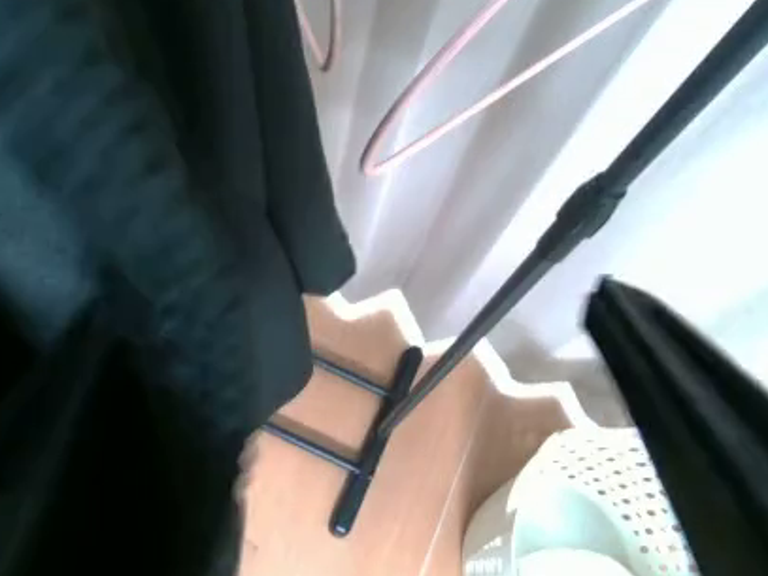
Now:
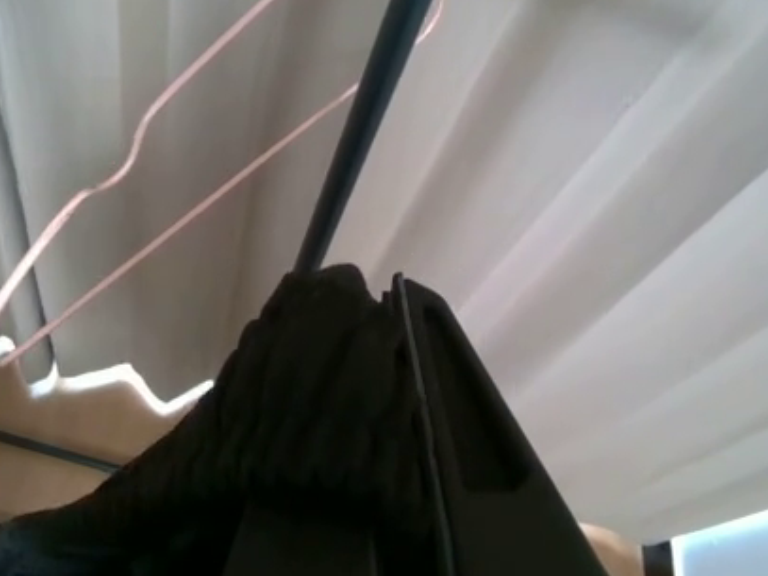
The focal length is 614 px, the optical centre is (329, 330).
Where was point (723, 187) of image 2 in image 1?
out of view
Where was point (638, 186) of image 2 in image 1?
out of view
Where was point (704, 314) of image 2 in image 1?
out of view
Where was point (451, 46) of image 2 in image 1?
out of view
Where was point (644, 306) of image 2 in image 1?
out of view
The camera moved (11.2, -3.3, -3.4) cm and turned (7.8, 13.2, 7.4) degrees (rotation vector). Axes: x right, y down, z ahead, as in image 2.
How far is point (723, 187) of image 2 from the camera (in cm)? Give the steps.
Same point in image 1: out of view, so can't triangulate
Depth ≈ 63.9 cm
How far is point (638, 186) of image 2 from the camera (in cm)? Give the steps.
Same point in image 1: out of view, so can't triangulate
Depth ≈ 66.9 cm
